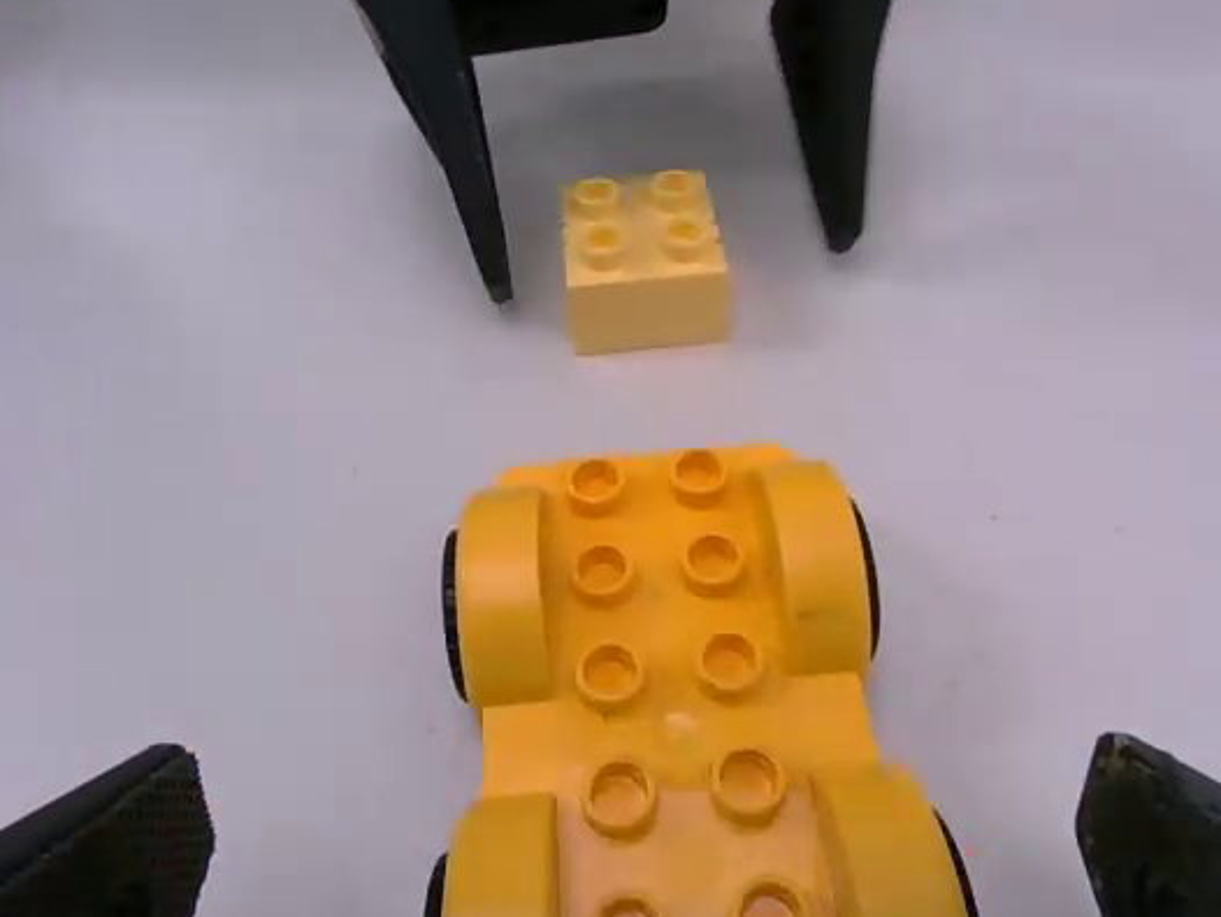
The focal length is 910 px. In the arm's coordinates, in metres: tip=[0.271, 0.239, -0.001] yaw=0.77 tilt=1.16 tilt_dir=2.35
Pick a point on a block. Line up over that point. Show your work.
Block: pixel (653, 309)
Going straight down, the gripper lands at: (645, 847)
Offset right in the image: about 0.003 m
Offset up in the image: about 0.108 m
Image right, in the arm's axes = (cos(yaw), sin(yaw)) = (cos(0.77), sin(0.77)) = (0.718, 0.696)
Image up, in the arm's axes = (-sin(yaw), cos(yaw)) = (-0.696, 0.718)
Move = offset right * image right + offset up * image up = 0.003 * (0.718, 0.696) + 0.108 * (-0.696, 0.718) = (-0.073, 0.080) m
Goal = tip + move = (0.271, 0.239) + (-0.073, 0.080) = (0.198, 0.319) m
Distance to move = sqrt((-0.073)^2 + 0.080^2) = 0.108 m
Lined up already (within 0.02 m)? 0.108 >= 0.02, so no
